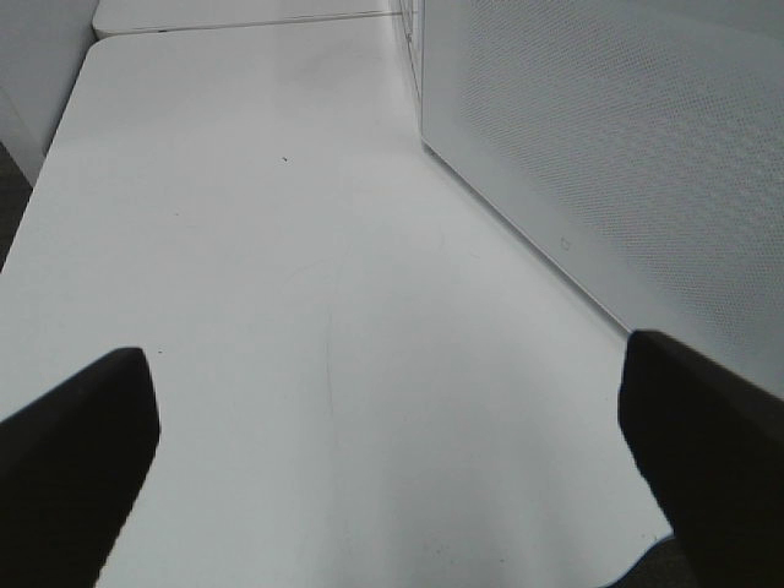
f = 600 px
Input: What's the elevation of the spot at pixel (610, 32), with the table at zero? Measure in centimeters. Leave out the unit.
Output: 18.5
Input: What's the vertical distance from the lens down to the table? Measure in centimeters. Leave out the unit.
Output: 35.3
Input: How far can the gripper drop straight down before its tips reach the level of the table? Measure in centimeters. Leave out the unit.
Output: 23.9
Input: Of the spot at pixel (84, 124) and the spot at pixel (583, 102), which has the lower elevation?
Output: spot at pixel (84, 124)
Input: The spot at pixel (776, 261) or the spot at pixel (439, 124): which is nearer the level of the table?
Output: spot at pixel (439, 124)
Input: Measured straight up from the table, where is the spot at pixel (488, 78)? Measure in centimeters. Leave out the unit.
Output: 11.2
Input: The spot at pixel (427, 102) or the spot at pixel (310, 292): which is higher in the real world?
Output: spot at pixel (427, 102)
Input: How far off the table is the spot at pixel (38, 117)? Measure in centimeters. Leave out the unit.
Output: 2.1
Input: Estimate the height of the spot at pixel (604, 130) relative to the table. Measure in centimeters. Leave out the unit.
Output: 13.3
